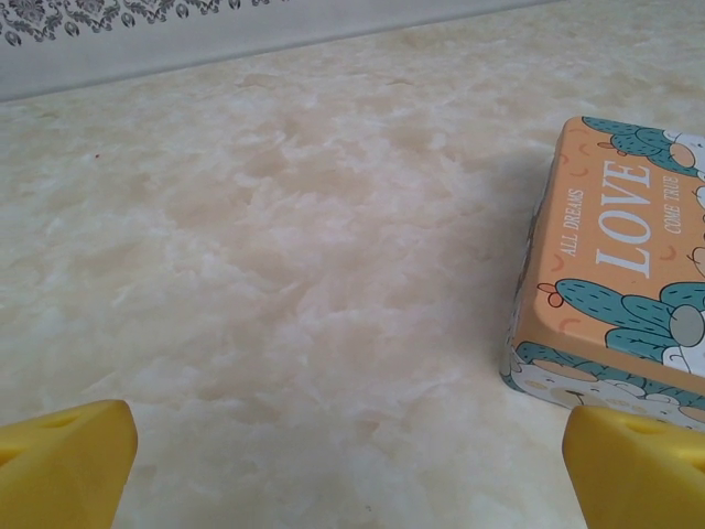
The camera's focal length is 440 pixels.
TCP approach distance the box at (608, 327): 9.0 cm
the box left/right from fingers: 11.4 cm to the right
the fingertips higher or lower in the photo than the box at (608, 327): lower
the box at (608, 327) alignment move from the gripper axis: 11.4 cm to the right; 3.4 cm down
